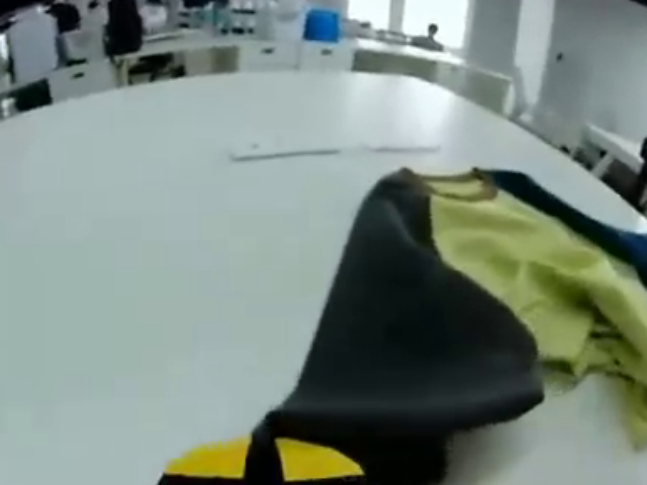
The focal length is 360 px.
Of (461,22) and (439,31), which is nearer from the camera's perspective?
(461,22)

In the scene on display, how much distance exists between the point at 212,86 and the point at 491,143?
1.920 feet

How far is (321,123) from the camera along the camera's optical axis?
52.2 cm

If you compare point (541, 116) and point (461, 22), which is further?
point (461, 22)

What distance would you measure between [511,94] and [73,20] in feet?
12.200

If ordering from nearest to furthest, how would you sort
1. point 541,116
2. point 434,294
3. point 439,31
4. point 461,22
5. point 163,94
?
point 434,294
point 163,94
point 541,116
point 461,22
point 439,31

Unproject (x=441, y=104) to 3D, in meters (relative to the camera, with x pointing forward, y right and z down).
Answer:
(0.783, 0.289, -0.332)

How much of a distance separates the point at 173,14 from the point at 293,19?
3.799 metres

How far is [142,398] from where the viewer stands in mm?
149

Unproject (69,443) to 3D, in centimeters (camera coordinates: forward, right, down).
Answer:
(11.9, -12.0, 9.5)

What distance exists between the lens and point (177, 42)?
216.7 centimetres

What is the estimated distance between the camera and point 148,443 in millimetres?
131

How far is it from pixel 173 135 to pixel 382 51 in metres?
2.539

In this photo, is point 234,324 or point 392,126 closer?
point 234,324

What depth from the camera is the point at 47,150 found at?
42.3 centimetres

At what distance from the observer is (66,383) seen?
14.5cm

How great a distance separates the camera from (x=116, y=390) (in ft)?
0.492

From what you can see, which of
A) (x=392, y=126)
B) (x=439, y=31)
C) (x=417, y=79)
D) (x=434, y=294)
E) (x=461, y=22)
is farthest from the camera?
(x=439, y=31)

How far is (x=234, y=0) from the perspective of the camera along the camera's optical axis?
4.581 metres

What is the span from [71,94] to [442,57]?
2.942 metres

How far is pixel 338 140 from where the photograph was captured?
0.465 m

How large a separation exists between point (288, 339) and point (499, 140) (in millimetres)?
621

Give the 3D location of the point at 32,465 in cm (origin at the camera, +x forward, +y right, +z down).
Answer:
(10.3, -13.7, 10.5)
